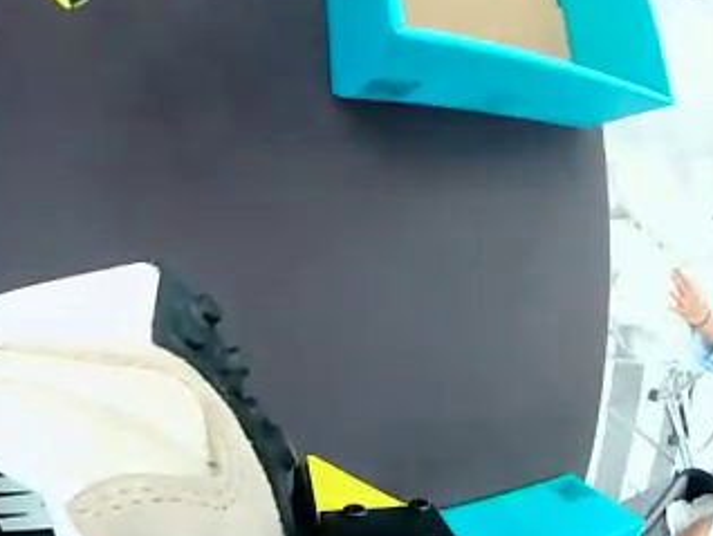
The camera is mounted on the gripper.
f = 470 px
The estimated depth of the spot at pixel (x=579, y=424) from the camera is 20.1 inches.
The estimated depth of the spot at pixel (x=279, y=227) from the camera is 15.4 inches.
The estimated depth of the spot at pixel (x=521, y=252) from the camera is 18.4 inches.
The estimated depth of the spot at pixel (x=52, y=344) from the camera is 3.4 inches.
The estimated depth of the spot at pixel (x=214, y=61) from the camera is 14.4 inches.
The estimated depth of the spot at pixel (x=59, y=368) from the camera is 2.8 inches.
